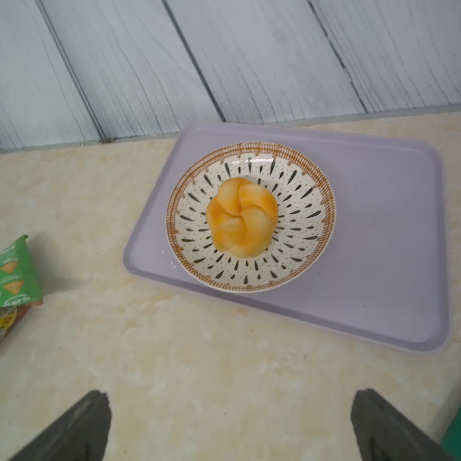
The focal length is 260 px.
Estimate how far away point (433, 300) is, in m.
0.27
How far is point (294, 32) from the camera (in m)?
0.34
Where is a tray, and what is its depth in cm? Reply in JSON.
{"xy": [385, 247], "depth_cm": 29.8}
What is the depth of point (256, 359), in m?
0.27
